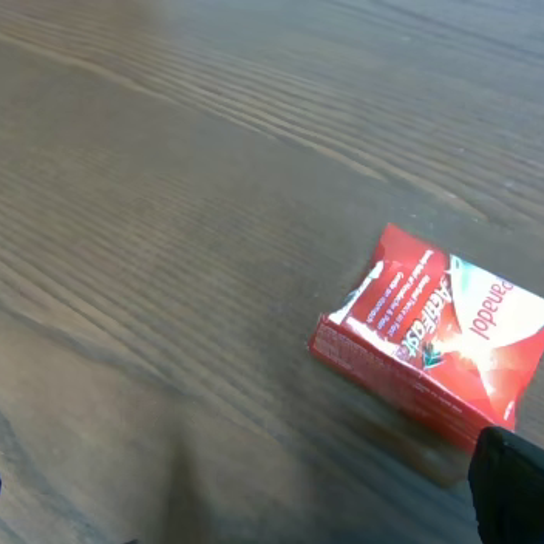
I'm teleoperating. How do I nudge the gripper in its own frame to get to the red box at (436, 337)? 8.7 cm right, 3.8 cm down, 10.0 cm forward
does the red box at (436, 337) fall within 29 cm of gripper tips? yes
